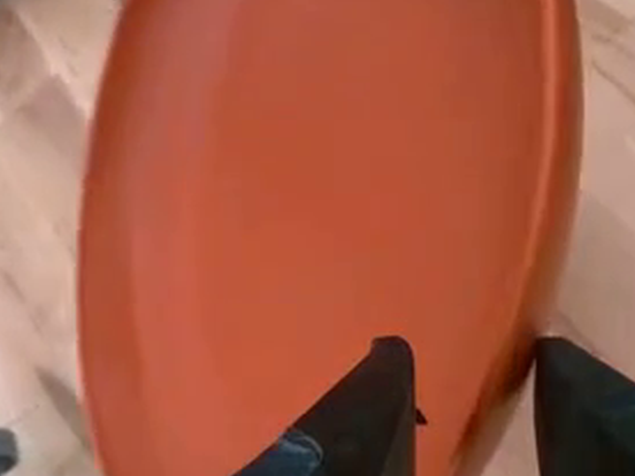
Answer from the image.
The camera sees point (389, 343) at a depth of 10.3 centimeters.
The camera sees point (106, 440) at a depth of 21.5 centimeters.
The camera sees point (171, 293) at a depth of 22.7 centimeters.
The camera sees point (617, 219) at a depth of 23.9 centimeters.
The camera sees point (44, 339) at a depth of 32.6 centimeters.
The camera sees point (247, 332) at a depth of 20.0 centimeters.
